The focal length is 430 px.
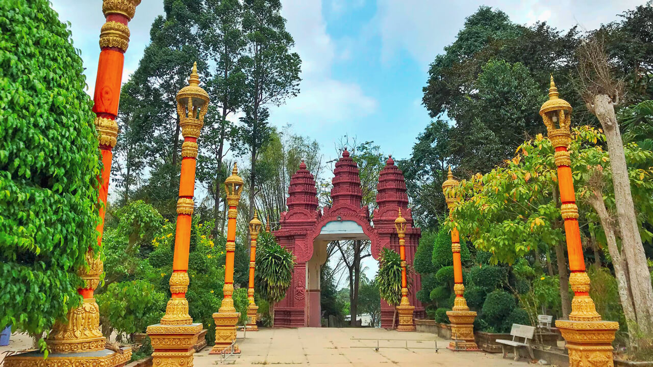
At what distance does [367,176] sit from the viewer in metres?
29.6

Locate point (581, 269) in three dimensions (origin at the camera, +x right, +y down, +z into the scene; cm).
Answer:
(394, 134, 662)

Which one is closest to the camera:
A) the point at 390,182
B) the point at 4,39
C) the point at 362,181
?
the point at 4,39

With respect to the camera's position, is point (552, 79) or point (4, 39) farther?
point (552, 79)

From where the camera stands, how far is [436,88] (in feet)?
81.9

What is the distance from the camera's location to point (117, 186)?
2545 centimetres

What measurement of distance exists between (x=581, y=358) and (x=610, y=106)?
446cm

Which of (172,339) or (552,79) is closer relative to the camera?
(172,339)

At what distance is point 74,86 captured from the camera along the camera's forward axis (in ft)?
11.0

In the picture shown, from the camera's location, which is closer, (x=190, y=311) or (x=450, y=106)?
(x=190, y=311)

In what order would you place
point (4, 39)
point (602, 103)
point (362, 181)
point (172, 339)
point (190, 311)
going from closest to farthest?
1. point (4, 39)
2. point (172, 339)
3. point (602, 103)
4. point (190, 311)
5. point (362, 181)

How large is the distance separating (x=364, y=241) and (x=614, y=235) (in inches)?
902

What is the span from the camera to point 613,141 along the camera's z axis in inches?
299

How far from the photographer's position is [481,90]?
17781mm

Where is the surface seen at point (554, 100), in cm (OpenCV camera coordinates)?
(387, -141, 729)

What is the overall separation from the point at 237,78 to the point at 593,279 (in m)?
20.8

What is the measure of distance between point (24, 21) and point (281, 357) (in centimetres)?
826

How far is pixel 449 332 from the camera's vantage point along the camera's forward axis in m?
13.7

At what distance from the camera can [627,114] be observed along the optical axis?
1090 centimetres

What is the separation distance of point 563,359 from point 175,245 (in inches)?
279

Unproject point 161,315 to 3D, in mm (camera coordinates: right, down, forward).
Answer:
(-3458, 2782, 9008)

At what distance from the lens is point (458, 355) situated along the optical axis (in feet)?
31.8

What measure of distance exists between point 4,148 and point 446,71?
2403 cm
